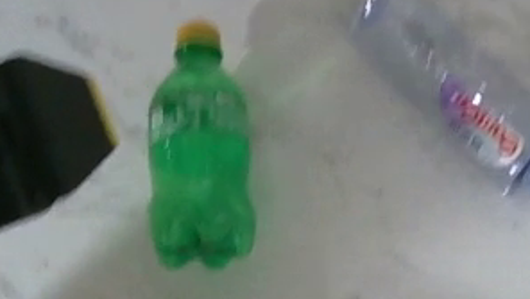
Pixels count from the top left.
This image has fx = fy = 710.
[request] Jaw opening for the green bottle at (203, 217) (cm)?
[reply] about 6.0 cm
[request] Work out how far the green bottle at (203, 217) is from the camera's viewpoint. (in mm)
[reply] about 397 mm
